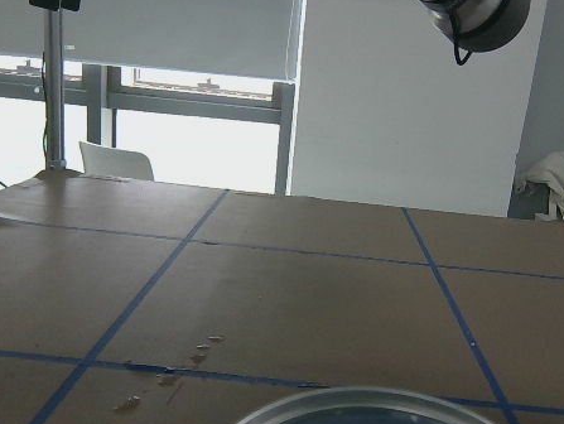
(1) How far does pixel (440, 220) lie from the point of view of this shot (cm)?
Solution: 123.6
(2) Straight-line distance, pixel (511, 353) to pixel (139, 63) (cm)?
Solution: 219.7
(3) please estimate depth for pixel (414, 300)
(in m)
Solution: 0.781
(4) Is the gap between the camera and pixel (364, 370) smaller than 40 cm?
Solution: nope
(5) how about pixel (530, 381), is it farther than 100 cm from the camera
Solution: nope
